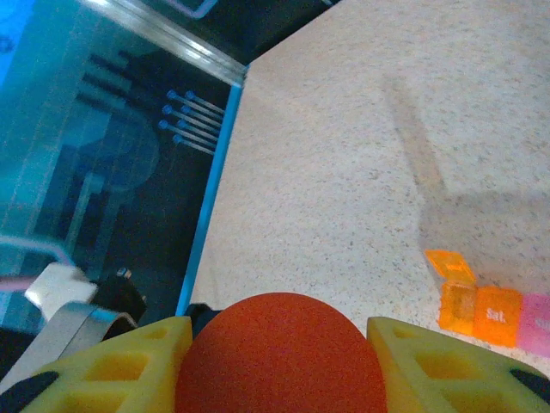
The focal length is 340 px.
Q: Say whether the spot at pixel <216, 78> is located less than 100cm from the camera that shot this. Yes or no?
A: yes
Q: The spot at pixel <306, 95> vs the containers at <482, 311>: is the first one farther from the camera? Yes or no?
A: yes
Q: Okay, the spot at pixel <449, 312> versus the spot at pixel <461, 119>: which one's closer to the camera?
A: the spot at pixel <449, 312>
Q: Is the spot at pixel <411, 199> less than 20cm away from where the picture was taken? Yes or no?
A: no
